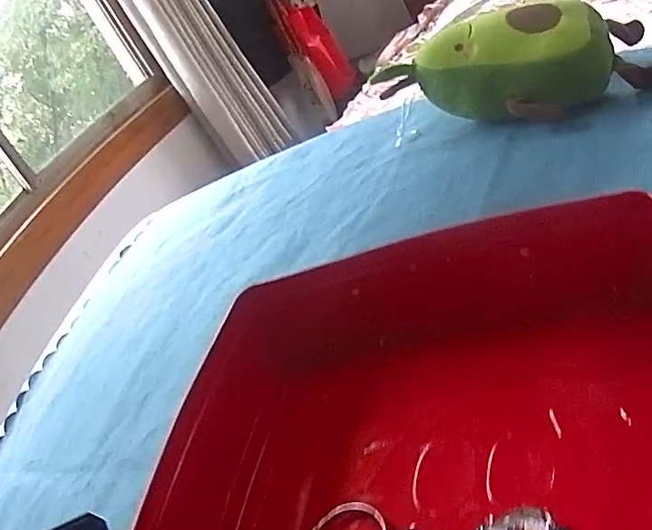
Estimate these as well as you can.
1. Check which of the spot at (651, 316) and the spot at (65, 68) is farther from the camera.
The spot at (65, 68)
2. Which one is more in the foreground, the spot at (162, 405) or the spot at (168, 10)?
The spot at (162, 405)
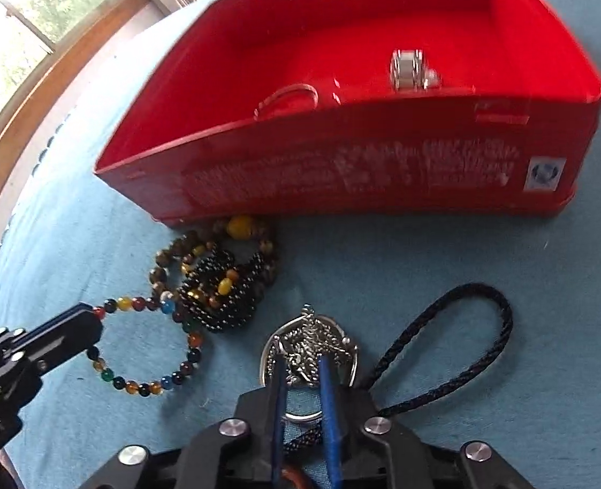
3. Check which of the spot at (151, 458) and the spot at (280, 239) is farther from the camera.
The spot at (280, 239)
4. Which one is more in the foreground, the spot at (390, 363) or the spot at (110, 138)?
The spot at (390, 363)
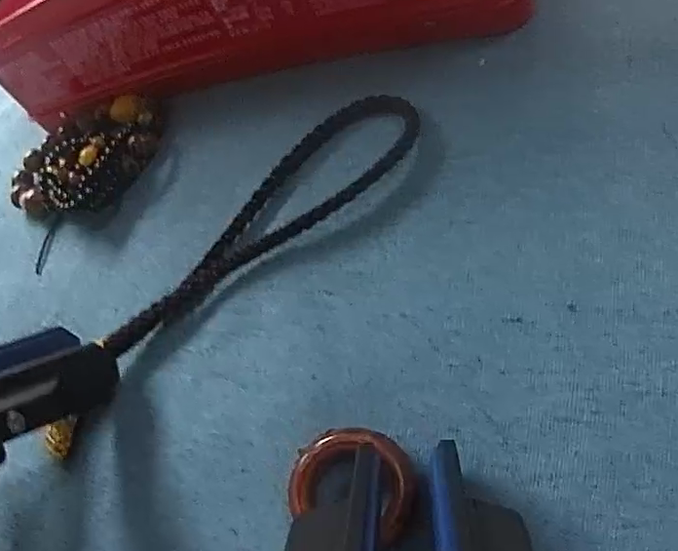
5. Check which of the spot at (493, 540) and the spot at (473, 212) is farther from the camera.
The spot at (473, 212)
6. Which one is more in the foreground, the spot at (123, 375) or the spot at (650, 422)?
The spot at (650, 422)
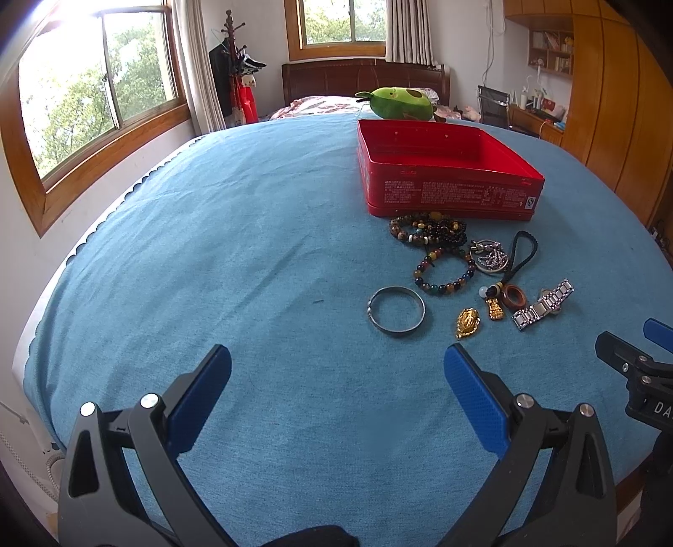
7. Check which of the spot at (291, 224) and the spot at (143, 147) is farther from the camera.
The spot at (143, 147)
8. Which one is more in the foreground, the spot at (139, 158) or the spot at (409, 402)?
The spot at (409, 402)
